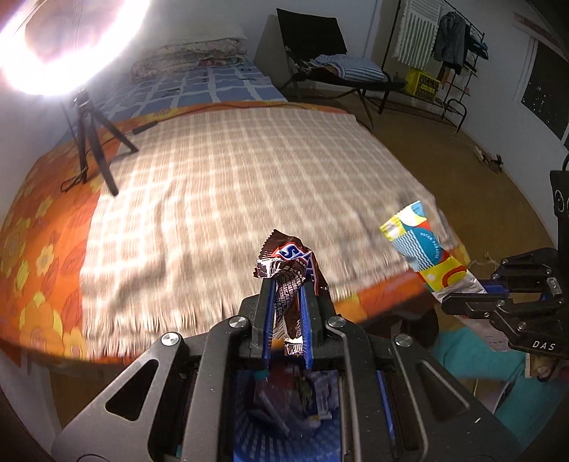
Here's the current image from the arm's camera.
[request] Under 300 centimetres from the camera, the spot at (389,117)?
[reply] Yes
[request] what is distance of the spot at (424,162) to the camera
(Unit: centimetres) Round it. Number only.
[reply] 121
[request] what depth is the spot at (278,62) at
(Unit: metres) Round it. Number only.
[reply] 1.50
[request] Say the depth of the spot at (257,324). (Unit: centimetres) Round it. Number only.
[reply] 8
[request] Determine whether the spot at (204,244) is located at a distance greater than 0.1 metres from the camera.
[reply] Yes
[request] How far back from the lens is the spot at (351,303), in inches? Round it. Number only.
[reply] 10
